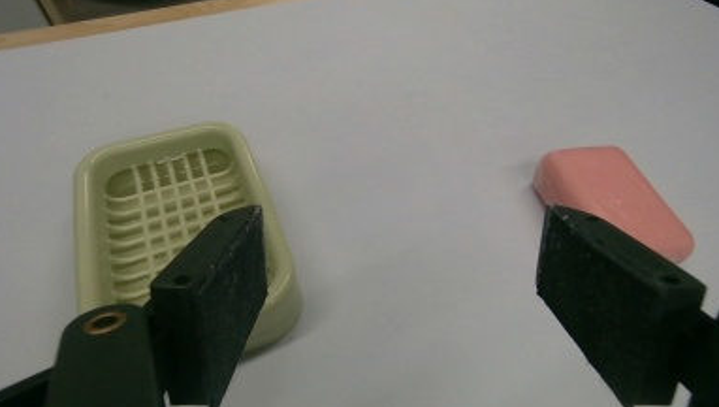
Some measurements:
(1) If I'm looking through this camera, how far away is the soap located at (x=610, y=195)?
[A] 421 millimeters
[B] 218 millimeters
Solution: [B] 218 millimeters
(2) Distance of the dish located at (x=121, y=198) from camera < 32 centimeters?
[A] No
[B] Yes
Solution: [B] Yes
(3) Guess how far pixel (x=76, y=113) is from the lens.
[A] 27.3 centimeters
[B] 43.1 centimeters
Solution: [A] 27.3 centimeters
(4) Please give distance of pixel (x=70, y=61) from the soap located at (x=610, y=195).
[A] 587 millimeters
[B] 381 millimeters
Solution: [B] 381 millimeters
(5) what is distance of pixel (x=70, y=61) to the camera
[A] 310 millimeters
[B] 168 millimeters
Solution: [A] 310 millimeters
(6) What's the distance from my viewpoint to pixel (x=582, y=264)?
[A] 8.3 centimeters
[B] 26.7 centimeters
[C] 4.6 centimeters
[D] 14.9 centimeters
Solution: [A] 8.3 centimeters
